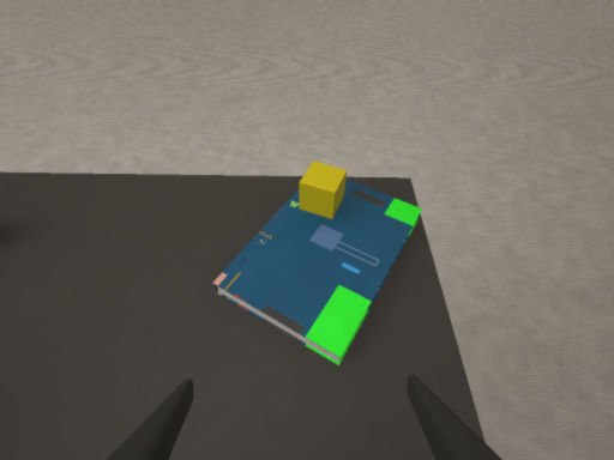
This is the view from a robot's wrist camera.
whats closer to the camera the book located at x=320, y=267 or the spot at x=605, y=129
The book located at x=320, y=267.

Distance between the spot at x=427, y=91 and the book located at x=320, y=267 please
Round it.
~88 inches.

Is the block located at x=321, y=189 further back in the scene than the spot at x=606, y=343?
Nope.

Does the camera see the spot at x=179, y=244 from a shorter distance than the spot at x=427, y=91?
Yep.

